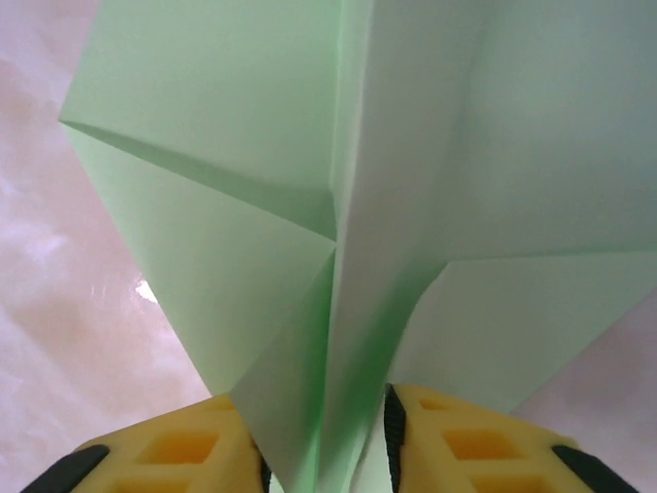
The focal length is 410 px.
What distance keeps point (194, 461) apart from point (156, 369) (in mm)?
53

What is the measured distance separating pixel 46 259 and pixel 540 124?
13.6 cm

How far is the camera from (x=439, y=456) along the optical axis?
0.199 ft

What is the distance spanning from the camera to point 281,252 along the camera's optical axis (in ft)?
0.295

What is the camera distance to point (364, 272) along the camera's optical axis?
89mm

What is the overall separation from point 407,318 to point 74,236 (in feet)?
0.313

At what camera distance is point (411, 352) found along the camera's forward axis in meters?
0.094

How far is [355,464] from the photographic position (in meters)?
0.099

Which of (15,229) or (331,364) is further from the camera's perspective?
(15,229)

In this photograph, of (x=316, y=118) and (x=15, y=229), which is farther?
(x=15, y=229)

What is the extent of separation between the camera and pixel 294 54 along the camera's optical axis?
9.0 centimetres

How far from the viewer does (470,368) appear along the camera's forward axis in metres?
0.094

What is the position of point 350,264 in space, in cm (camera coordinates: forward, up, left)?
(8.8, -0.3, -0.5)

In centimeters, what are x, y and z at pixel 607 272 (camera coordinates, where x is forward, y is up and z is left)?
(9.0, -0.5, -6.3)

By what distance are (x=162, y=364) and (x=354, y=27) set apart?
10.2 centimetres

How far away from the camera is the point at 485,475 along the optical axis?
5.8cm

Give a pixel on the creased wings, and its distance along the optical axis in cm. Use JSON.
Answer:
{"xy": [217, 114], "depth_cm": 9.1}

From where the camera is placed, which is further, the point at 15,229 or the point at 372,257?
the point at 15,229
